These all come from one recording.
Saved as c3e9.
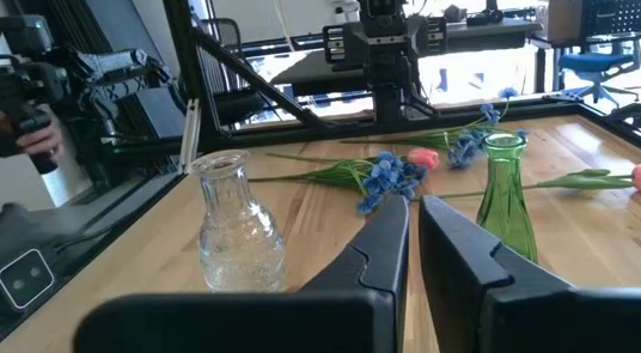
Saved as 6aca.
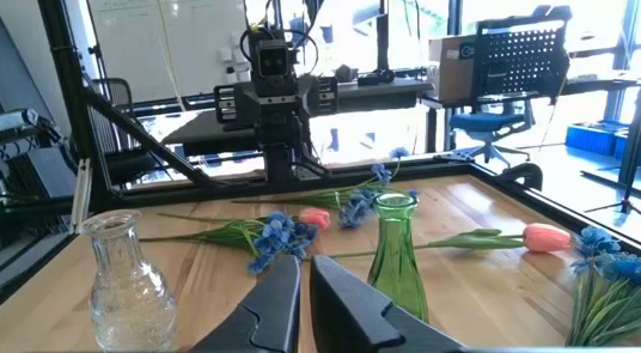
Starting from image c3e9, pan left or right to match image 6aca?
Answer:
right
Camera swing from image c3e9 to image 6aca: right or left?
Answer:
right
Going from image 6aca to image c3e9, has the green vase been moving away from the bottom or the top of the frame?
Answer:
the bottom
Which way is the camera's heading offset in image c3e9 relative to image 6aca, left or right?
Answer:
left
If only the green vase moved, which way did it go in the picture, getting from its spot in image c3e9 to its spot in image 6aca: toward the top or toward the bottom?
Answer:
toward the bottom
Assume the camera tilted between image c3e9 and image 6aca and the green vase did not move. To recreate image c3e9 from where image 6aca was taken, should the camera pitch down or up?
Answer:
down
